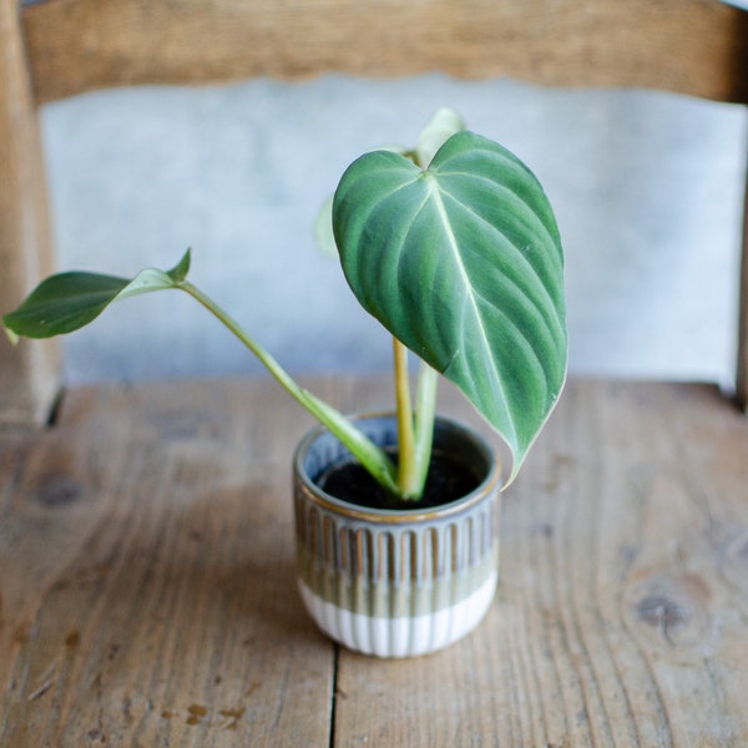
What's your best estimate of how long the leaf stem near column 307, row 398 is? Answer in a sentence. That's around 12.2 cm.
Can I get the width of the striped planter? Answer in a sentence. It measures about 8.9 cm.
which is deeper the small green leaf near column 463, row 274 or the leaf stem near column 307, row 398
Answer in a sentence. The leaf stem is further.
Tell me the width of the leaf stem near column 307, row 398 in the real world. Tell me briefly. Just about 0.5 cm.
